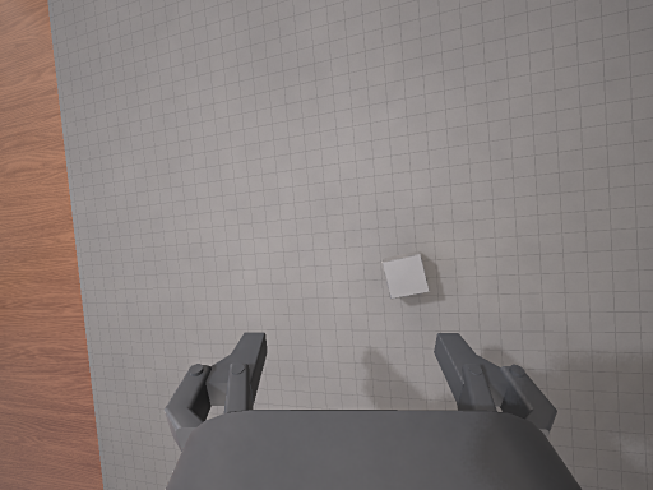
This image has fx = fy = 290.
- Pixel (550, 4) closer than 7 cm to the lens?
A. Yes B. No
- B. No
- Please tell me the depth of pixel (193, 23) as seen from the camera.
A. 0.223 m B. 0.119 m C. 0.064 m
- A. 0.223 m
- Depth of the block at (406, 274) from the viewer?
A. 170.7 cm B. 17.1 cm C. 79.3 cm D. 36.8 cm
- B. 17.1 cm
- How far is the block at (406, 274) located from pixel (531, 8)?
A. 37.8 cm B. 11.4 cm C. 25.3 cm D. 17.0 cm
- D. 17.0 cm
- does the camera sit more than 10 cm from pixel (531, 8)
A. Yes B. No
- A. Yes
